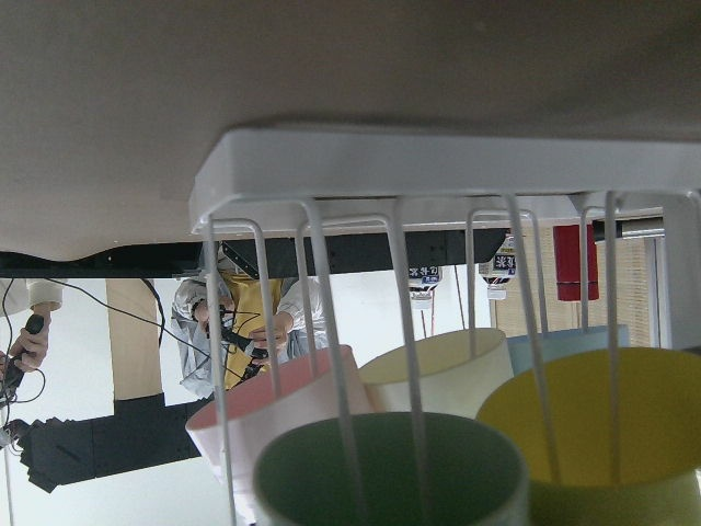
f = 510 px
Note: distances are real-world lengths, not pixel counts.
**Question:** Find the distance between the spot at pixel (251, 214) and the spot at pixel (119, 319).
**Answer:** 96.4 centimetres

**Question:** Which is farther from the spot the photo was taken from, the spot at pixel (509, 267) or the spot at pixel (110, 117)?
**Answer:** the spot at pixel (509, 267)

**Question:** Which lies at a shorter distance from the camera: the spot at pixel (142, 321) or the spot at pixel (251, 214)?
**Answer:** the spot at pixel (251, 214)

